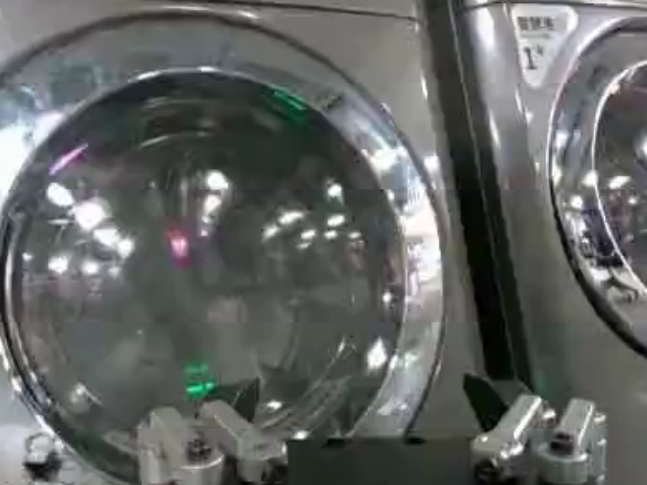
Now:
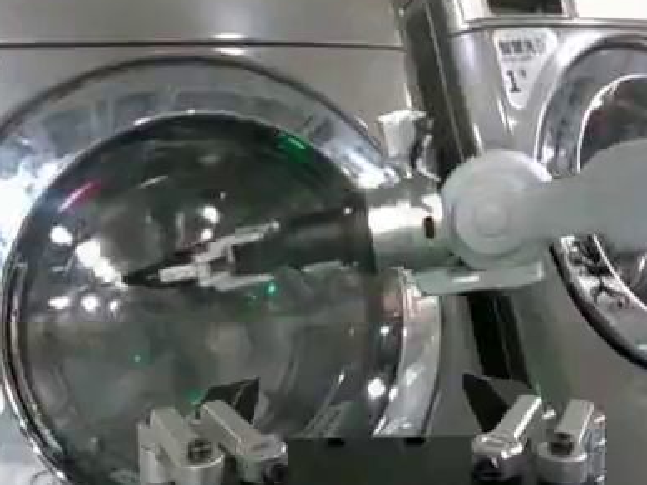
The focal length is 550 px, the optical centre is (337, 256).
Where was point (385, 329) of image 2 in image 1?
[387, 311]
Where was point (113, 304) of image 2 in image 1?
[112, 269]
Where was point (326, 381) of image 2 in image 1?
[327, 354]
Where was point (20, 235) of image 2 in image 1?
[17, 184]
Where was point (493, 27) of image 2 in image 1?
[512, 1]
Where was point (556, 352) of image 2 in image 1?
[560, 338]
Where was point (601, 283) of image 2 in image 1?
[611, 276]
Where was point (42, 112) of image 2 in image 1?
[43, 60]
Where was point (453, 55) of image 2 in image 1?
[469, 29]
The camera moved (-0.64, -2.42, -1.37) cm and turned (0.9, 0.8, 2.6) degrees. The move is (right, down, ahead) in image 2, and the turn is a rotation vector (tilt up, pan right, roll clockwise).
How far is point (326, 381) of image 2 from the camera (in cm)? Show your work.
In image 1: (327, 354)
Lens distortion: small
With the camera's turn undone = (327, 354) rotated by (-0.9, -0.8, -2.6) degrees = (324, 363)
Disparity in y = 363 - 381 = -18 px
Pixels from centre = 363 - 256 = 107 px
Depth = (focal length · move down - pixels from centre · move ahead) / disparity = (550 · (-2.42) - 107 · (-1.37)) / (-18) = (-1331 - (-146.59)) / (-18) = -1184.41 / (-18) = 65.8 cm
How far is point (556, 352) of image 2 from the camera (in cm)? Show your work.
In image 1: (560, 338)
Lens distortion: small
With the camera's turn undone = (560, 338) rotated by (-0.9, -0.8, -2.6) degrees = (555, 336)
Disparity in y = 336 - 352 = -16 px
Pixels from centre = 336 - 256 = 80 px
Depth = (focal length · move down - pixels from centre · move ahead) / disparity = (550 · (-2.42) - 80 · (-1.37)) / (-16) = (-1331 - (-109.6)) / (-16) = -1221.4 / (-16) = 76.3 cm
